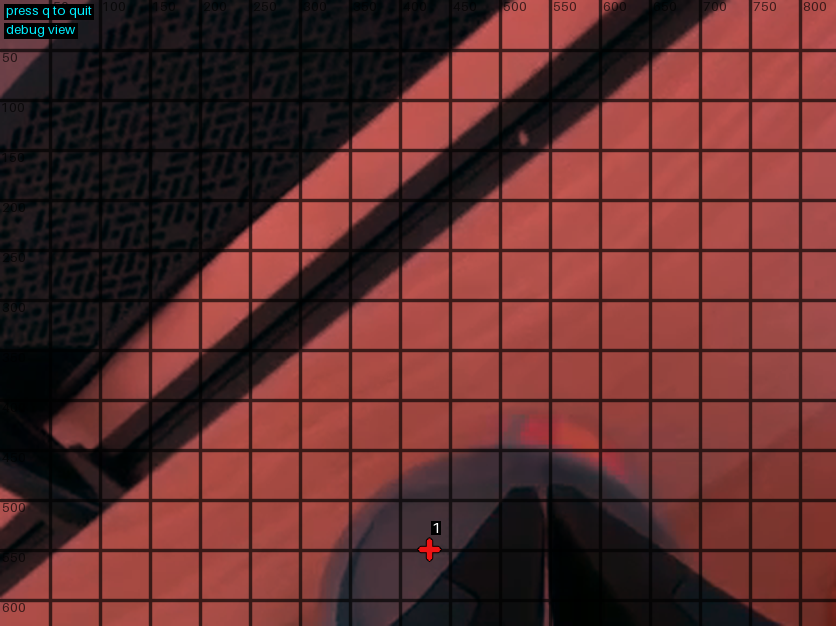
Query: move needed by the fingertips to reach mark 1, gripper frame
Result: 1.9 centimeters left; 1.4 centimeters down; 1.3 centimeters forward
